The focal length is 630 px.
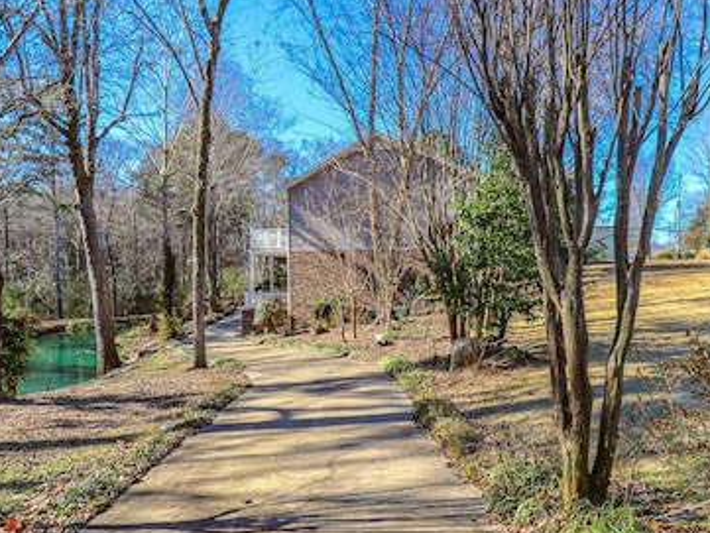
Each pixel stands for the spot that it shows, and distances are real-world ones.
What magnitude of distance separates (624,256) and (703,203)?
54265 millimetres

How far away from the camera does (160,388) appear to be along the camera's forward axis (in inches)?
379

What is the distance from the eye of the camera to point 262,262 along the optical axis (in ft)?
111

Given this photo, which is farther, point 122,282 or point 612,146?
point 122,282

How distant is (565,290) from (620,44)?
150cm

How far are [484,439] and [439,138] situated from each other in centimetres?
760

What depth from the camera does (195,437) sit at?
6.51 metres

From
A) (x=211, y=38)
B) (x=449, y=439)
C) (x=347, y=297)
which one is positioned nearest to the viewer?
(x=449, y=439)

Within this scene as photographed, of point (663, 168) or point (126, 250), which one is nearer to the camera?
point (663, 168)

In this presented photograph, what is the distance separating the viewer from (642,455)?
4961 millimetres

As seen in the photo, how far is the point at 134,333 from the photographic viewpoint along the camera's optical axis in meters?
24.4

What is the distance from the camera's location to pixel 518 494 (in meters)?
4.24

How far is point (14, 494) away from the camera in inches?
178

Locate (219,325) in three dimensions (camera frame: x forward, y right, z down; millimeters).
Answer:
(26242, -5806, 2537)

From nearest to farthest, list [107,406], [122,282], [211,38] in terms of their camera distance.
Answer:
[107,406], [211,38], [122,282]

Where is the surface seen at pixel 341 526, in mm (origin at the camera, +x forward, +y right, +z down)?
(4012, -95, 1703)

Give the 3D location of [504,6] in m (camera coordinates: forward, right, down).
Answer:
(3.82, 0.85, -1.48)

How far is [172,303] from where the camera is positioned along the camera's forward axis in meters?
22.7

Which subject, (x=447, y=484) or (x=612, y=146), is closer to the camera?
(x=612, y=146)

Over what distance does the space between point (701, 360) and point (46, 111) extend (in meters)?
5.94

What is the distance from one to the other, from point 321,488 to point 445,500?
0.96 metres

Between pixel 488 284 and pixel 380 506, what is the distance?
211 inches

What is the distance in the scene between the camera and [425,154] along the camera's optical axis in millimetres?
12449
